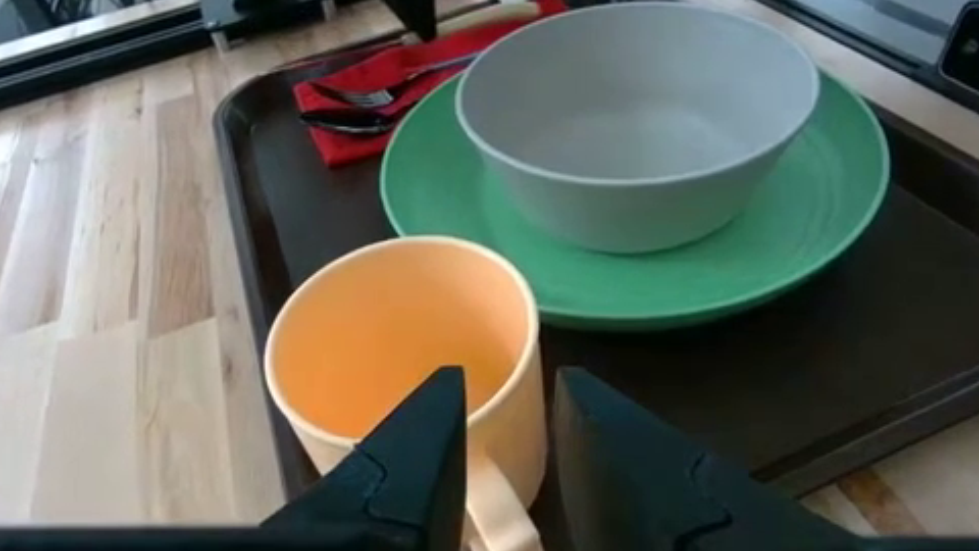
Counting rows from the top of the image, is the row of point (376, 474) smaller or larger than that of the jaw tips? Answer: larger
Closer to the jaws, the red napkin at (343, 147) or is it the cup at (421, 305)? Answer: the cup
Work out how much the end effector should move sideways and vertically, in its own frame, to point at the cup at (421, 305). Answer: left 25 mm; down 36 mm
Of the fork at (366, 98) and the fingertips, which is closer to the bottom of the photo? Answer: the fingertips
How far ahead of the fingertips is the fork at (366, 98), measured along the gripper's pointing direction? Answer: 411 mm
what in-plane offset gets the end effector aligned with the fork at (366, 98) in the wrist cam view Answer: left 81 mm; up 20 mm
